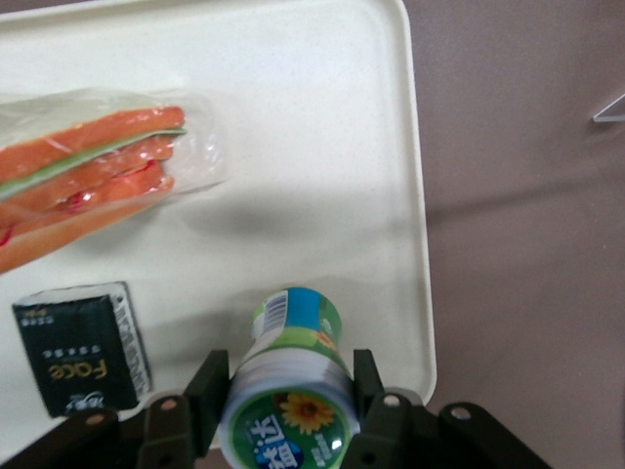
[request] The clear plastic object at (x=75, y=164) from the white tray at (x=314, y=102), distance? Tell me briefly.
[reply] 12.1cm or so.
